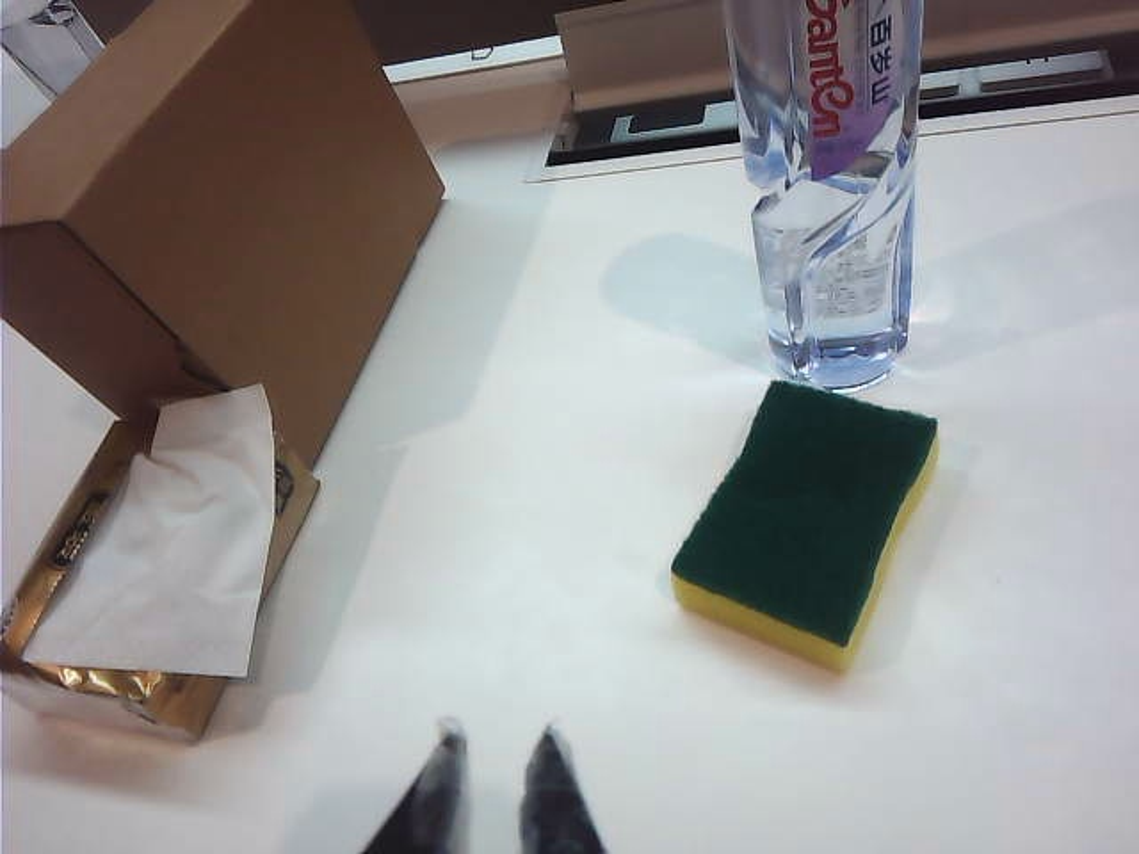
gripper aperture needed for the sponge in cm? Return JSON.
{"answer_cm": 6.7}
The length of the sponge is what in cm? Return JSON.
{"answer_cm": 10.5}
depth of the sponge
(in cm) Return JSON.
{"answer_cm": 31.0}
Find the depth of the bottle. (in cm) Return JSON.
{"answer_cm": 28.2}
